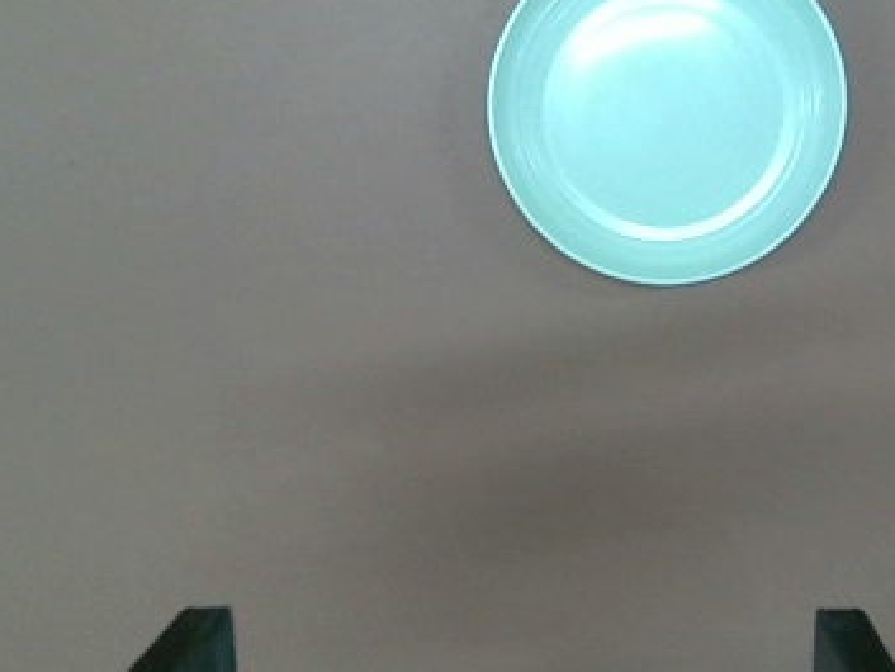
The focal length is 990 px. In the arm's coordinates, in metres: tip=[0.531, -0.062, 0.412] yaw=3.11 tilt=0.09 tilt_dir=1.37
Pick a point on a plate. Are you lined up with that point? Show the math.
Plate: pixel (668, 100)
Where the gripper would land: (580, 246)
Error right in the image ≈ 0.050 m
Error up in the image ≈ 0.081 m
Image right, in the arm's axes = (cos(yaw), sin(yaw)) = (cos(3.11), sin(3.11)) = (-1.000, 0.032)
Image up, in the arm's axes = (-sin(yaw), cos(yaw)) = (-0.032, -1.000)
Move = error right × image right + error up × image up = 0.050 × (-1.000, 0.032) + 0.081 × (-0.032, -1.000) = (-0.053, -0.079) m
New position = tip + move = (0.531, -0.062) + (-0.053, -0.079) = (0.478, -0.141) m
Distance to move = √((-0.053)² + (-0.079)²) = 0.095 m
Lined up (within 0.02 m)? 0.095 ≥ 0.02, so no
